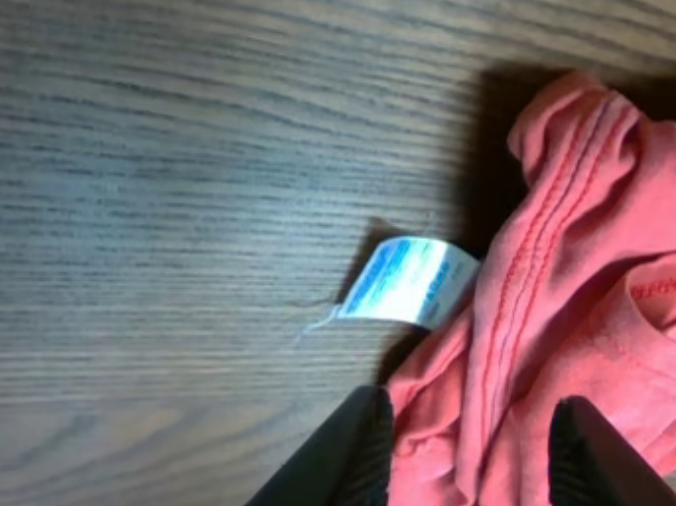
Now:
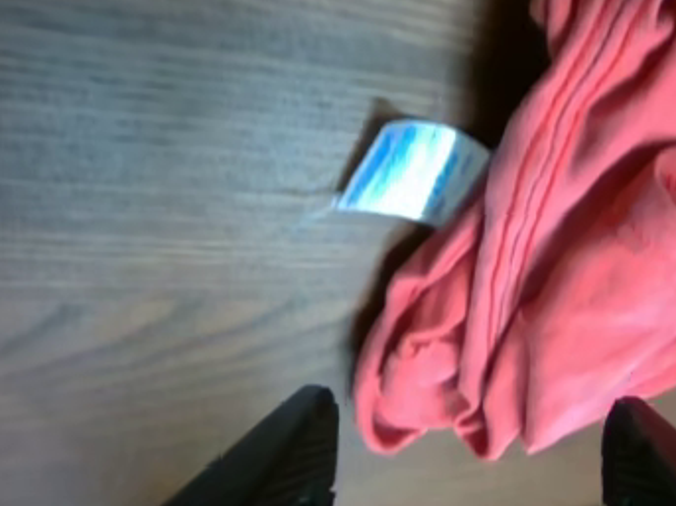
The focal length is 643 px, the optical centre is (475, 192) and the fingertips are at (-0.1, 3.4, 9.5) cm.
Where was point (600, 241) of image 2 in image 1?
[580, 349]
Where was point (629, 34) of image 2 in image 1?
[596, 168]
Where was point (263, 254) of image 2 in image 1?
[267, 362]
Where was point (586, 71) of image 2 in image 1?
[559, 201]
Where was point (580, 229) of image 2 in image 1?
[562, 336]
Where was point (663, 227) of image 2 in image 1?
[636, 338]
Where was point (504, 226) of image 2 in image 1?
[492, 333]
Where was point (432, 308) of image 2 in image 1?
[428, 407]
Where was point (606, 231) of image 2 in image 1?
[584, 340]
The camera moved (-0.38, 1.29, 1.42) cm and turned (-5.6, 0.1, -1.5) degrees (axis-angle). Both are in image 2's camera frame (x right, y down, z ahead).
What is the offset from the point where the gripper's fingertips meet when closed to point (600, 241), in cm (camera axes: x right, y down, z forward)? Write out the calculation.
In image 1: (580, 349)
Lens distortion: small
With the camera's turn undone = (580, 349) rotated by (5.6, -0.1, 1.5) degrees = (574, 286)
Shift in y = 286 − 241 = 45 px
Pixels from centre = 286 − 192 = 94 px
Depth = (focal length × move down − pixels from centre × move ahead) ÷ shift = (643 × 1.29 − 94 × 1.42) ÷ 45 = (829.47 − 133.48) ÷ 45 = 695.99 ÷ 45 = 15.5 cm
Right of the camera = (x − centre x) × depth ÷ focal length = (600 − 475) × 15.5 ÷ 643 = 3.0 cm
Down from the camera = (y − centre y) × depth ÷ focal length = (241 − 192) × 15.5 ÷ 643 = 1.2 cm
Offset = (right, down, depth) − fingertips = (3.0, 1.2, 15.5) − (-0.1, 3.4, 9.5) = (3.1, -2.2, 6.0) cm
Would the fingertips close on that exact spot? no
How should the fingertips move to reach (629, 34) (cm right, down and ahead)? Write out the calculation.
In image 1: (596, 168)
Lens distortion: small
With the camera's turn undone = (596, 168) rotated by (5.6, -0.1, 1.5) degrees = (597, 108)
Shift in y = 108 − 34 = 74 px
Pixels from centre = 108 − 192 = -84 px
Depth = (focal length × move down − pixels from centre × move ahead) ÷ shift = (643 × 1.29 − (-84) × 1.42) ÷ 74 = (829.47 − (-119.28)) ÷ 74 = 948.75 ÷ 74 = 12.8 cm
Right of the camera = (x − centre x) × depth ÷ focal length = (629 − 475) × 12.8 ÷ 643 = 3.1 cm
Down from the camera = (y − centre y) × depth ÷ focal length = (34 − 192) × 12.8 ÷ 643 = -3.1 cm
Offset = (right, down, depth) − fingertips = (3.1, -3.1, 12.8) − (-0.1, 3.4, 9.5) = (3.2, -6.5, 3.3) cm
Would the fingertips close on that exact spot? no
